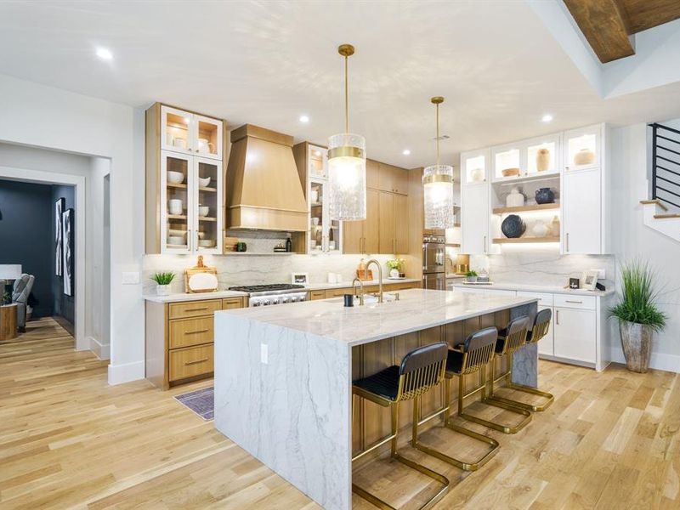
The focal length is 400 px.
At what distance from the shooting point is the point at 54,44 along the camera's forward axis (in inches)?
121

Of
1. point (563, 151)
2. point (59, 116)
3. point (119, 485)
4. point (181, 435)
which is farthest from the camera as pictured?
point (563, 151)

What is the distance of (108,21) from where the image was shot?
2.72 meters

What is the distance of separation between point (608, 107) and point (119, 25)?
452 centimetres

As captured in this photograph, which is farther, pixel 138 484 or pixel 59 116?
pixel 59 116

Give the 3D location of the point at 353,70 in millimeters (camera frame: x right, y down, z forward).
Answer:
(116, -1553, 3340)

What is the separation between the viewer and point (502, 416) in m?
3.21

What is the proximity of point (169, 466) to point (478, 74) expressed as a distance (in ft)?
12.4

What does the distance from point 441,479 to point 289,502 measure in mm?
872

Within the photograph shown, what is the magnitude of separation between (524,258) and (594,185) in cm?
136

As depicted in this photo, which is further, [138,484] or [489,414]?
[489,414]

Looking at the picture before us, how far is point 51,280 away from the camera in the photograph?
8.55 metres

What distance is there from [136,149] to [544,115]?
4.49 meters

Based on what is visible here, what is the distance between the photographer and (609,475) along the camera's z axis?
92.4 inches

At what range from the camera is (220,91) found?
3.82 metres

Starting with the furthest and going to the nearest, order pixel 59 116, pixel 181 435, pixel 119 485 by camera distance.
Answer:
pixel 59 116 > pixel 181 435 > pixel 119 485

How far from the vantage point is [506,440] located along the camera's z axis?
2.80 meters

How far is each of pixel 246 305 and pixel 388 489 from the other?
2716 mm

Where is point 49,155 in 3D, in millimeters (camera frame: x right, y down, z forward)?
(-3613, -1235, 5087)

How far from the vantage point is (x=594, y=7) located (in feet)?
9.63

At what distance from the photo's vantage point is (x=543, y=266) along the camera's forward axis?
5378 millimetres

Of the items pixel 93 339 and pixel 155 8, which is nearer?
pixel 155 8

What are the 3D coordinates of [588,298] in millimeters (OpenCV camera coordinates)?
(2868, 505, 4450)
